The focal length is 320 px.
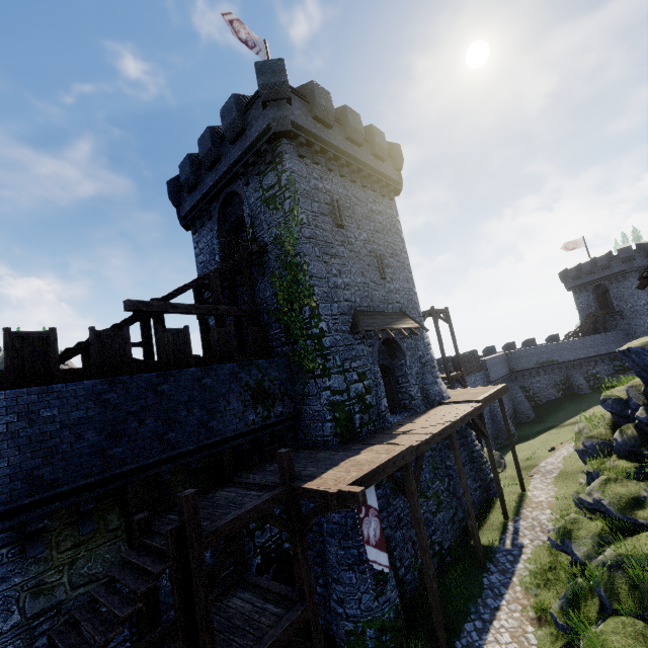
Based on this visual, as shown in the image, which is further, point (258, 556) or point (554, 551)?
point (554, 551)

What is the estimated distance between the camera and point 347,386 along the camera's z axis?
14.0 metres

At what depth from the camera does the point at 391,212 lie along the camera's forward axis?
20891 millimetres

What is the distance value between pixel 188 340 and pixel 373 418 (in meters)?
8.58

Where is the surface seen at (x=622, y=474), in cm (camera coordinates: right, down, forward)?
(1142, 576, 1241)

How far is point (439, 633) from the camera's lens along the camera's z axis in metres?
10.2

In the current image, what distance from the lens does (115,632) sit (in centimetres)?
580

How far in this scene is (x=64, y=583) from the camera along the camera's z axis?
785 centimetres

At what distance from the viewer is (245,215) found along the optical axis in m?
16.6

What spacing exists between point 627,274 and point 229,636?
54602mm

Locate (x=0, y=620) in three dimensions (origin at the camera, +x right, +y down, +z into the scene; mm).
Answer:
(-6962, 6373, 6973)

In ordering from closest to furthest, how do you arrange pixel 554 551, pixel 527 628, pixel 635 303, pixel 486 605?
pixel 527 628, pixel 486 605, pixel 554 551, pixel 635 303

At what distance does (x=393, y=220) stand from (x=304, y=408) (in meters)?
13.4

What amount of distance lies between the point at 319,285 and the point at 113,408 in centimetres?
868

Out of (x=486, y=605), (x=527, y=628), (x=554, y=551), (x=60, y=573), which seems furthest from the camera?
(x=554, y=551)

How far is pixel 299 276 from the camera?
14.1 meters

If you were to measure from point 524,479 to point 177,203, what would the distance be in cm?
2871

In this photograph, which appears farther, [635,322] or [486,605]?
[635,322]

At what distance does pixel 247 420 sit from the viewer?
12320mm

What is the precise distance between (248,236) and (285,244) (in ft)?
9.12

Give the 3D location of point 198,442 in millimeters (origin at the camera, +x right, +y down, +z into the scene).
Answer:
(-4122, 3921, 10680)

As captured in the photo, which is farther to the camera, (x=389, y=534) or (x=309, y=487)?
(x=389, y=534)

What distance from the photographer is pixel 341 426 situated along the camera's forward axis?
521 inches
